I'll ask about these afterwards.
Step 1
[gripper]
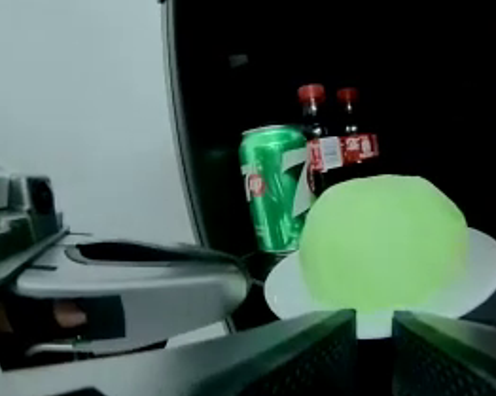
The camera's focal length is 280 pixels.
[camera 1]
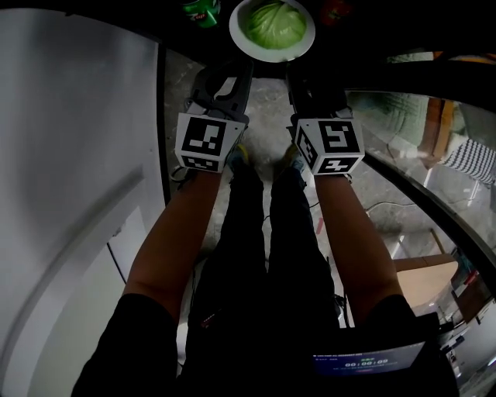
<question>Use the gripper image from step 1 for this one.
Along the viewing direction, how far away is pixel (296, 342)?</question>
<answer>Approximately 7.8 centimetres</answer>
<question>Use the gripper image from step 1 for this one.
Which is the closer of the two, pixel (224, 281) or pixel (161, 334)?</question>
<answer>Pixel (161, 334)</answer>
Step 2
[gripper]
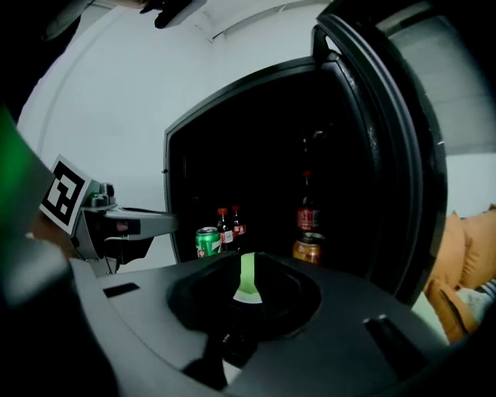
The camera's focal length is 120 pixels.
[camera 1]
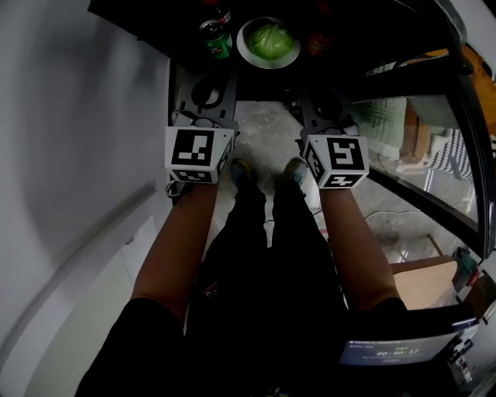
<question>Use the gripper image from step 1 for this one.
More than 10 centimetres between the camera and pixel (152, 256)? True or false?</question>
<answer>True</answer>
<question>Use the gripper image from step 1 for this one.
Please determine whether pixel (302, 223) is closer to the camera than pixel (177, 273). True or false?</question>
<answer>False</answer>
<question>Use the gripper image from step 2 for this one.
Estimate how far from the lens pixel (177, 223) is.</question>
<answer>Approximately 16.9 centimetres</answer>
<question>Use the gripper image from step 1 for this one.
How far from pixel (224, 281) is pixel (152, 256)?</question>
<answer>Approximately 4.4 centimetres</answer>
